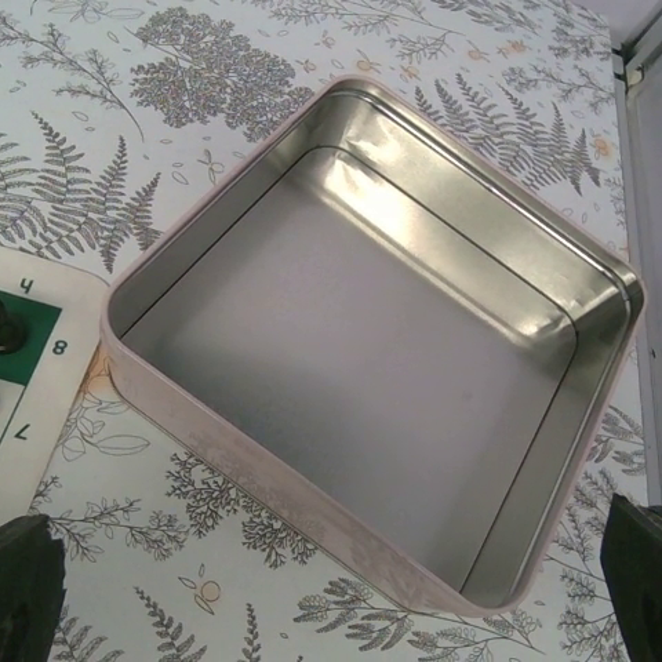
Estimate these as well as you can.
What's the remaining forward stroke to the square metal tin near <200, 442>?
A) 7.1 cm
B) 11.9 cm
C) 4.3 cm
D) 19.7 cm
B
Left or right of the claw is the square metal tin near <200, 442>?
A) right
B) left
B
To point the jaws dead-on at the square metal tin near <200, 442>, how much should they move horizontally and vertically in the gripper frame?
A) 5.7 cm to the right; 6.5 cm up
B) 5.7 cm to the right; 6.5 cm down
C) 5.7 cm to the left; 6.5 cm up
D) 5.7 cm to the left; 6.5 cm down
D
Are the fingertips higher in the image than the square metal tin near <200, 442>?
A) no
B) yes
A
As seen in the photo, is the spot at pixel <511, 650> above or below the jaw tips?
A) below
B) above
A
